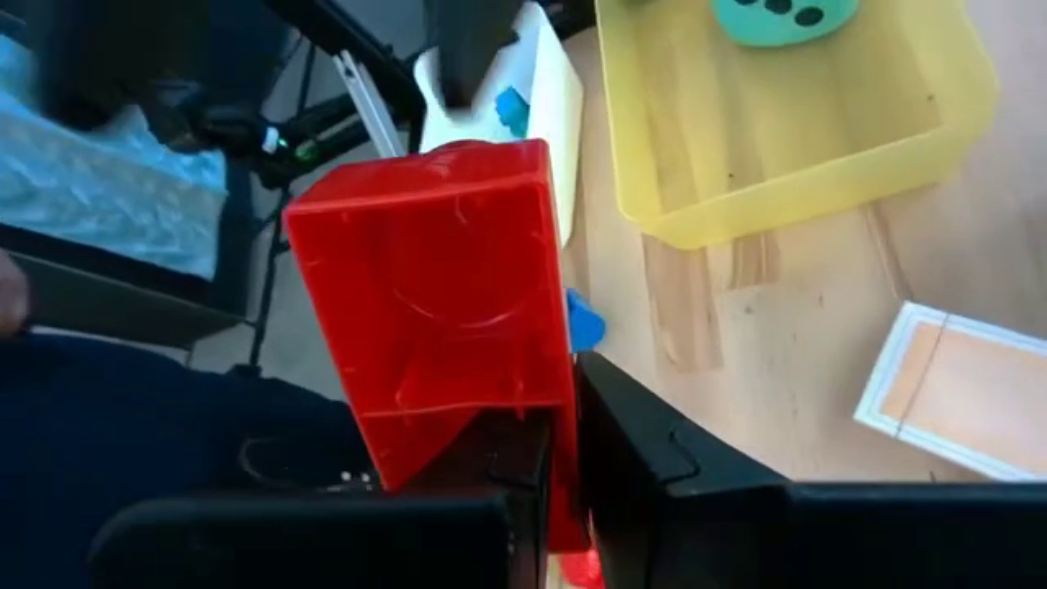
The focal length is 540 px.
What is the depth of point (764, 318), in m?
0.32
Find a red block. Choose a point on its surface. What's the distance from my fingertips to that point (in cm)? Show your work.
Where the fingertips would meet: pixel (572, 382), depth ≈ 10.9 cm
Red block: pixel (422, 229), depth ≈ 6.3 cm
Ahead = object depth − fingertip depth = 6.3 − 10.9 = -4.6 cm
Right of the fingertips ≈ -2.2 cm
Down from the fingertips ≈ -2.6 cm
Total distance = √(ahead² + right² + down²) = √((-4.6)² + (-2.2)² + (-2.6)²) = 5.7 cm
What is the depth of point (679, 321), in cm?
35.1
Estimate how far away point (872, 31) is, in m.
0.34
